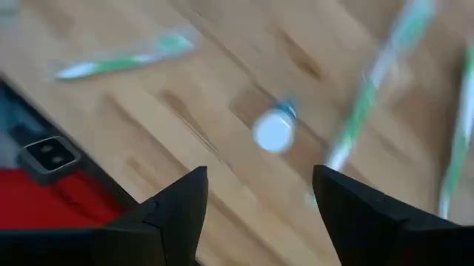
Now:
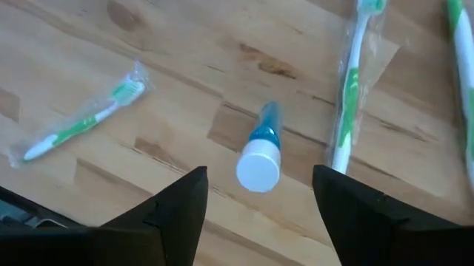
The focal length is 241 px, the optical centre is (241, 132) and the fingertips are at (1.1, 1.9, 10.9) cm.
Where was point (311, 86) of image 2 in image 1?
[330, 88]
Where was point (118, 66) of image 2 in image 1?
[173, 19]
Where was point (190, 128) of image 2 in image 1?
[215, 95]
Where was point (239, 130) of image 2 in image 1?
[257, 108]
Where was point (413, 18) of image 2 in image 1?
[435, 57]
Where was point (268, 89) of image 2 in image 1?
[293, 80]
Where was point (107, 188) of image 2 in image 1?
[123, 128]
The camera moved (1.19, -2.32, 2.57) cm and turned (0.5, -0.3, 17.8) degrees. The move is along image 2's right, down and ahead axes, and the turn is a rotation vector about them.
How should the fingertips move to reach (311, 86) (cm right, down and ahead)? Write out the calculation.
In image 1: (330, 88)
Lens distortion: small
Without the rotation = (330, 88) rotated by (-0.5, 0.3, -17.8) degrees = (314, 65)
Shift in y = 65 − 86 = -21 px
Pixels from centre = 65 − 132 = -67 px
Depth = (focal length × move down − pixels from centre × move ahead) / shift = (241 × (-2.32) − (-67) × 2.57) / (-21) = (-559.12 − (-172.19)) / (-21) = -386.93 / (-21) = 18.4 cm
Right of the camera = (x − centre x) × depth / focal length = (311 − 241) × 18.4 / 241 = 5.3 cm
Down from the camera = (y − centre y) × depth / focal length = (86 − 132) × 18.4 / 241 = -3.5 cm
From the fingertips = (right, down, depth) − fingertips = (5.3, -3.5, 18.4) − (1.1, 1.9, 10.9) = (4.2, -5.4, 7.5) cm
Between the fingers? no
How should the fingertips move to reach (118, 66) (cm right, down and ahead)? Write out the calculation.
In image 1: (173, 19)
Lens distortion: small
Without the rotation = (173, 19) rotated by (-0.5, 0.3, -17.8) degrees = (144, 48)
Shift in x = 144 − 118 = 26 px
Pixels from centre = 144 − 241 = -97 px
Depth = (focal length × move right − pixels from centre × move ahead) / shift = (241 × 1.19 − (-97) × 2.57) / 26 = (286.79 − (-249.29)) / 26 = 536.08 / 26 = 20.6 cm
Right of the camera ≈ -10.6 cm
Down from the camera ≈ -5.8 cm
From the fingertips = (right, down, depth) − fingertips = (-10.6, -5.8, 20.6) − (1.1, 1.9, 10.9) = (-11.7, -7.7, 9.7) cm
Between the fingers? no
